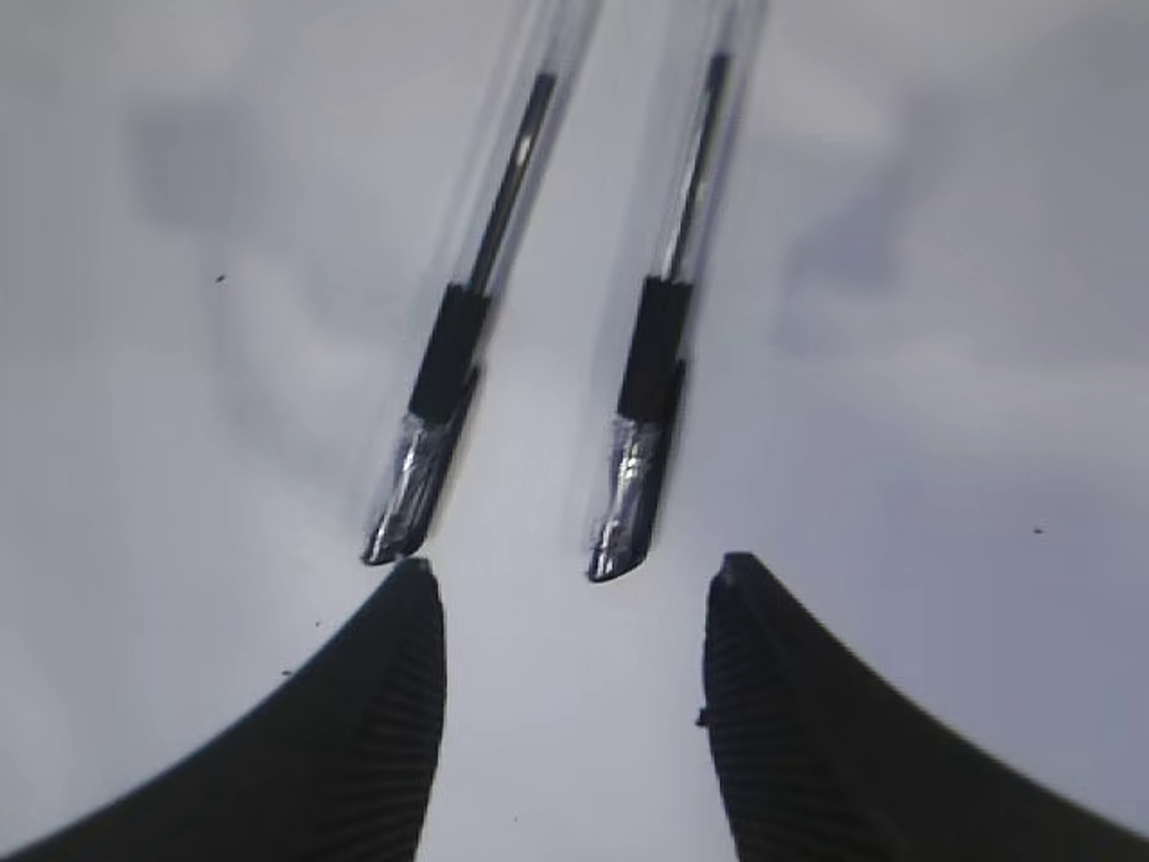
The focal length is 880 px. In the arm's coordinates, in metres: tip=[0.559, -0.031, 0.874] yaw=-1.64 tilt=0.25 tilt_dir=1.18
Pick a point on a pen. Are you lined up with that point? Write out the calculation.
Pen: at (643, 413)
Where the gripper would land: (641, 404)
Error right in the picture ≈ 0.000 m
Error up in the picture ≈ -0.002 m
Picture right, in the arm's axes = (cos(yaw), sin(yaw)) = (cos(-1.64), sin(-1.64)) = (-0.069, -0.998)
Picture up, in the arm's axes = (-sin(yaw), cos(yaw)) = (0.998, -0.069)
Move = error right × picture right + error up × picture up = 0.000 × (-0.069, -0.998) + (-0.002) × (0.998, -0.069) = (-0.002, 0.000) m
New position = tip + move = (0.559, -0.031) + (-0.002, 0.000) = (0.557, -0.031) m
Length of the move = √((-0.002)² + 0.000²) = 0.002 m
Lined up (within 0.02 m)? 0.002 < 0.02, so yes
